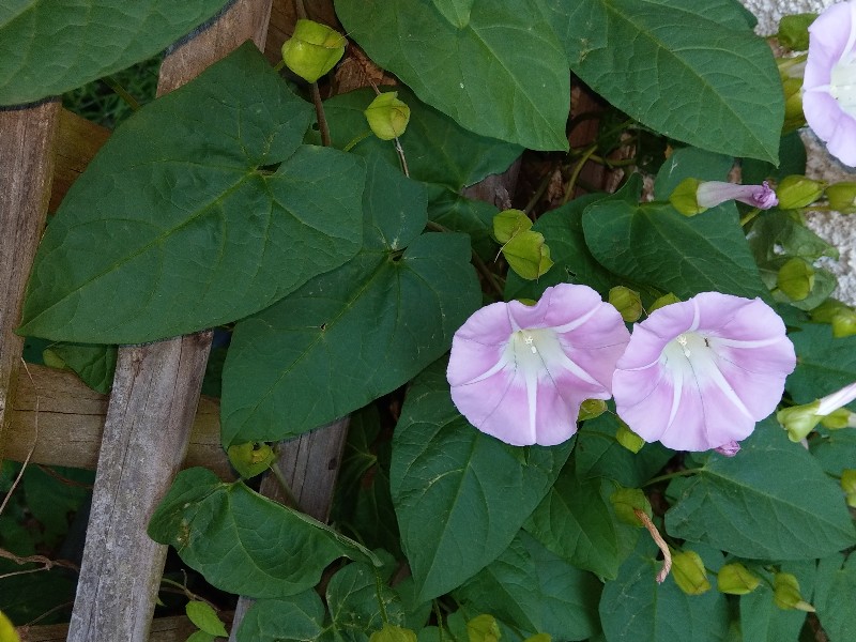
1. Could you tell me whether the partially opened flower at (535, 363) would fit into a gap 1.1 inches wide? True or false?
false
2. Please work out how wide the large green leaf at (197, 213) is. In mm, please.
73 millimetres
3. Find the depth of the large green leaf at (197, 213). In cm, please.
37.1 centimetres
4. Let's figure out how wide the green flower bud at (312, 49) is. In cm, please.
1.8 centimetres
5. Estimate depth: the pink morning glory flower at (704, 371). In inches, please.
16.0 inches
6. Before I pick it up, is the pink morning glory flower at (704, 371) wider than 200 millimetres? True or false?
false
